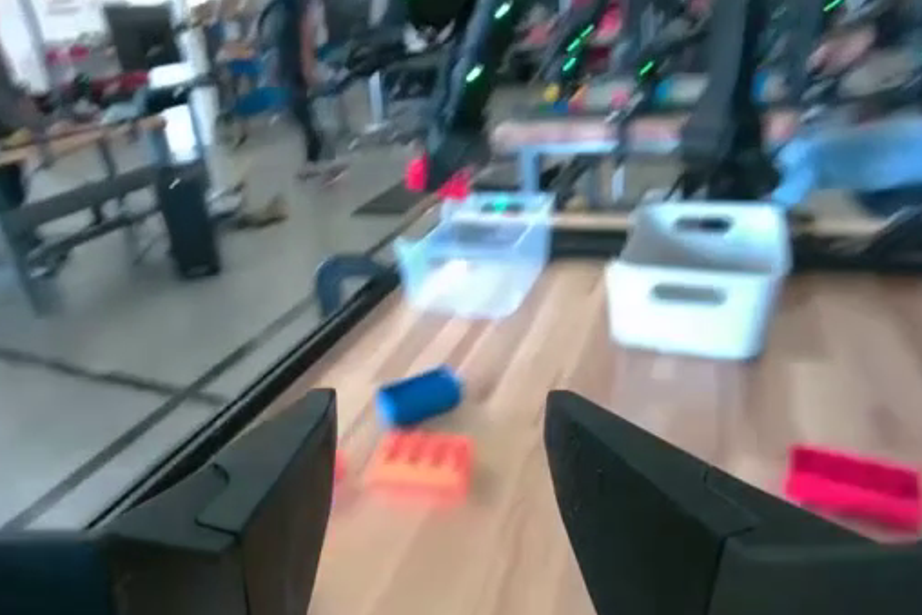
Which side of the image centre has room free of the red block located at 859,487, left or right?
left
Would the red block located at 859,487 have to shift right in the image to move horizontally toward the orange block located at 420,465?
no
